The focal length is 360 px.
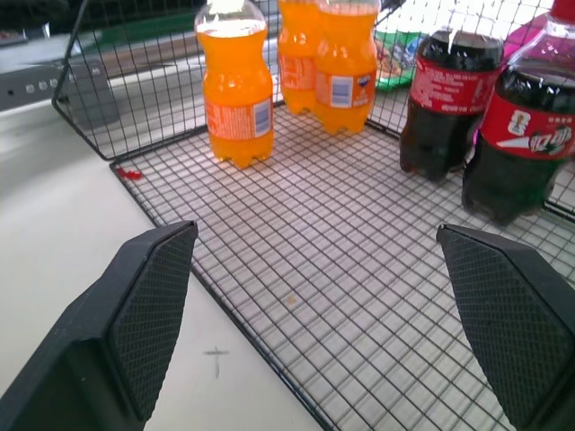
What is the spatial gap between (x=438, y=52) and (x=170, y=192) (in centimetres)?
24.2

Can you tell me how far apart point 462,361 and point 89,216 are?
0.947 ft

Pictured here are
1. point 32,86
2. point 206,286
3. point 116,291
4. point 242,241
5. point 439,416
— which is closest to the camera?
point 116,291

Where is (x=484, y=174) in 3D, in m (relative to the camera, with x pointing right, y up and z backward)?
(0.144, 0.029, -0.255)

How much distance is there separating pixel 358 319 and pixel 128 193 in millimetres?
224

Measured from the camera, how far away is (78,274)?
0.806ft

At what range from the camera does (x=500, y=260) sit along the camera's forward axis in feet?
0.242

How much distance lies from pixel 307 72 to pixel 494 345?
0.356m

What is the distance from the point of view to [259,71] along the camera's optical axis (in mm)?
292

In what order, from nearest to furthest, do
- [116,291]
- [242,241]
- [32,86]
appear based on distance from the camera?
[116,291] < [242,241] < [32,86]

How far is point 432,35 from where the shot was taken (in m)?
0.264

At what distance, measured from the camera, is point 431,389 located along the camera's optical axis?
18.9 centimetres

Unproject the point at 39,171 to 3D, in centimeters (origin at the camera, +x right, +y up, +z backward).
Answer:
(-23.8, 4.1, -33.9)

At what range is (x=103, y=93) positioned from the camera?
39.4 cm

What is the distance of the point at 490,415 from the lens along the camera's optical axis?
0.586 feet

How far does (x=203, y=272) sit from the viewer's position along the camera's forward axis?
0.247 metres

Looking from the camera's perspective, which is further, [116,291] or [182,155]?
[182,155]

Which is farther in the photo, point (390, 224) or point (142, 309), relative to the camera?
point (390, 224)

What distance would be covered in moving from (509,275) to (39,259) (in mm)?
291

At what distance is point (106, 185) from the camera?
32.4 centimetres

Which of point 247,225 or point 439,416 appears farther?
point 247,225

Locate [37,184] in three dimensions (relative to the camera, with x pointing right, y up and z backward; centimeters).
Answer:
(-22.9, 2.8, -32.4)

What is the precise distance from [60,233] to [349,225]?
0.749 feet
